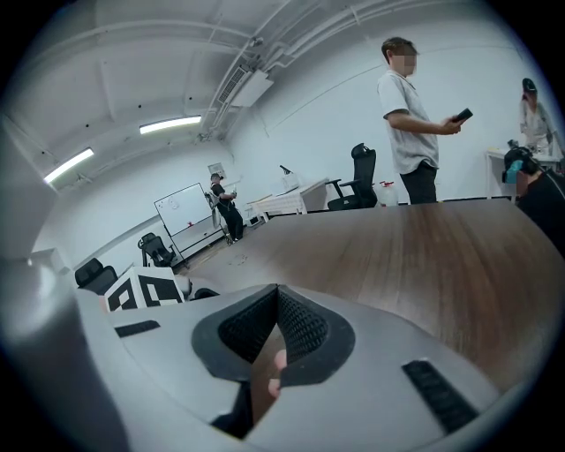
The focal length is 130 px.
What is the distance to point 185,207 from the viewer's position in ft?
9.276

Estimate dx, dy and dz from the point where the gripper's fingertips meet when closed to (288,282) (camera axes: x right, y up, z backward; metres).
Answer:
(0.031, -0.102, -0.209)

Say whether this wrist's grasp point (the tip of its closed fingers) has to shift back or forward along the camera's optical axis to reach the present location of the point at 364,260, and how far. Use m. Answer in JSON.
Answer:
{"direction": "forward", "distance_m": 0.168}

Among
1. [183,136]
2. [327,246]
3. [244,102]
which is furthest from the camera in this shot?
[183,136]

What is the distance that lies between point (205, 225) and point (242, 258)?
3580mm

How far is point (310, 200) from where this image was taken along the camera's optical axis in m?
2.803

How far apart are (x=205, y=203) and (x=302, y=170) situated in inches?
97.25

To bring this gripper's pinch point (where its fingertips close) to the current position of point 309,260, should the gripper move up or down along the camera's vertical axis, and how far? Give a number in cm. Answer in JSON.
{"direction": "down", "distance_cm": 6.0}

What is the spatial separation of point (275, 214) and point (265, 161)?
148.8cm

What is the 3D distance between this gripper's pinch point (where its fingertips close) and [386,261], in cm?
28.1

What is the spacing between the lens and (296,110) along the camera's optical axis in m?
2.074

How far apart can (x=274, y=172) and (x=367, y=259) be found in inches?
124.60

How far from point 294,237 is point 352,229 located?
227mm

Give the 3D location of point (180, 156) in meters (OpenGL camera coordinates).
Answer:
(-2.725, 1.786, -2.996)

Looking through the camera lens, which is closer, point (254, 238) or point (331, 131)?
point (254, 238)

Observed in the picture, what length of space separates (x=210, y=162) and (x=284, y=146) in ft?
7.831

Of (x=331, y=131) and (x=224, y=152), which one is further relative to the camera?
(x=224, y=152)

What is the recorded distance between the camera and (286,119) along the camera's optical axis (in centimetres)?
229.3

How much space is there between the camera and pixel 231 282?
403mm

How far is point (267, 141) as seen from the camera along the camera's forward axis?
2859 mm

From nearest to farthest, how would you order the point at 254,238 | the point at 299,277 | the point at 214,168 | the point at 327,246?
1. the point at 299,277
2. the point at 327,246
3. the point at 254,238
4. the point at 214,168

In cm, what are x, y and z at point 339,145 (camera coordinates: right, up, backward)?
(99.9, 124.8, -191.1)

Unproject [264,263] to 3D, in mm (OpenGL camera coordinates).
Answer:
(-49, -145, -440)

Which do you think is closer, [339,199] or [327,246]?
[327,246]

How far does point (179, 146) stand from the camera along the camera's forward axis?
2.948 m

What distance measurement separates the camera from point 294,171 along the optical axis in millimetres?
2759

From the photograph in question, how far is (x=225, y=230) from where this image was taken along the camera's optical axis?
12.341 feet
